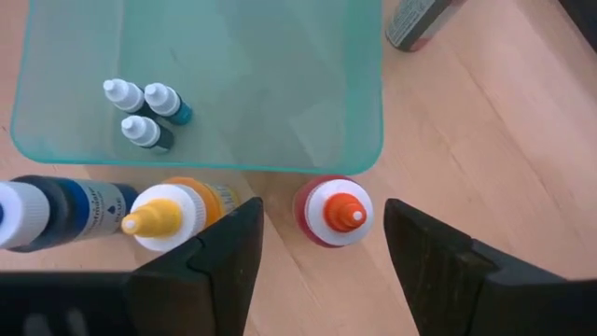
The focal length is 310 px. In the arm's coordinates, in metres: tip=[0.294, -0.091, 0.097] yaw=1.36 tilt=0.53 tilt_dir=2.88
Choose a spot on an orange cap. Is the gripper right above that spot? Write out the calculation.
Orange cap: pixel (333, 214)
Going straight down, the gripper lands at: (322, 219)
Offset right in the image ≈ 0.004 m
Offset up in the image ≈ 0.002 m
Image right, in the arm's axes = (cos(yaw), sin(yaw)) = (cos(1.36), sin(1.36)) = (0.209, 0.978)
Image up, in the arm's axes = (-sin(yaw), cos(yaw)) = (-0.978, 0.209)
Move = offset right · image right + offset up · image up = 0.004 · (0.209, 0.978) + 0.002 · (-0.978, 0.209) = (-0.001, 0.004) m
Goal = tip + move = (0.294, -0.091) + (-0.001, 0.004) = (0.293, -0.087) m
Distance to move = √((-0.001)² + 0.004²) = 0.004 m
Lined up (within 0.02 m)? 0.004 < 0.02, so yes
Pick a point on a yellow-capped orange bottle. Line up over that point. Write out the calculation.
Yellow-capped orange bottle: pixel (173, 214)
Going straight down, the gripper lands at: (322, 219)
Offset right in the image ≈ -0.058 m
Offset up in the image ≈ 0.002 m
Image right, in the arm's axes = (cos(yaw), sin(yaw)) = (cos(1.36), sin(1.36)) = (0.209, 0.978)
Image up, in the arm's axes = (-sin(yaw), cos(yaw)) = (-0.978, 0.209)
Move = offset right · image right + offset up · image up = -0.058 · (0.209, 0.978) + 0.002 · (-0.978, 0.209) = (-0.014, -0.056) m
Goal = tip + move = (0.294, -0.091) + (-0.014, -0.056) = (0.280, -0.147) m
Distance to move = √((-0.014)² + (-0.056)²) = 0.058 m
Lined up before moving (within 0.02 m)? 0.058 ≥ 0.02, so no
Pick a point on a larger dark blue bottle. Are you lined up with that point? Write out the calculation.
Larger dark blue bottle: pixel (56, 214)
Going straight down, the gripper lands at: (322, 219)
Offset right in the image ≈ -0.118 m
Offset up in the image ≈ 0.002 m
Image right, in the arm's axes = (cos(yaw), sin(yaw)) = (cos(1.36), sin(1.36)) = (0.209, 0.978)
Image up, in the arm's axes = (-sin(yaw), cos(yaw)) = (-0.978, 0.209)
Move = offset right · image right + offset up · image up = -0.118 · (0.209, 0.978) + 0.002 · (-0.978, 0.209) = (-0.027, -0.115) m
Goal = tip + move = (0.294, -0.091) + (-0.027, -0.115) = (0.267, -0.206) m
Distance to move = √((-0.027)² + (-0.115)²) = 0.118 m
Lined up (within 0.02 m)? 0.118 ≥ 0.02, so no
